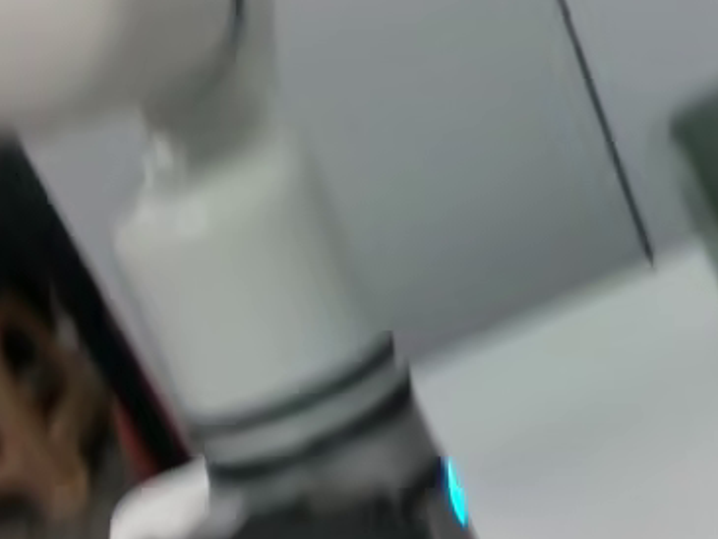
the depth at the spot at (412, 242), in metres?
~0.906 m

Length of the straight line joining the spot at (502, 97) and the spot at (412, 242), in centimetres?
~13.0 cm

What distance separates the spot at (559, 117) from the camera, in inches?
~34.4 in

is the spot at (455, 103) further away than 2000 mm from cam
no

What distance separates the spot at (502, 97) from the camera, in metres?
~0.867 m

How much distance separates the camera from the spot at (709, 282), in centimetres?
~71.1 cm

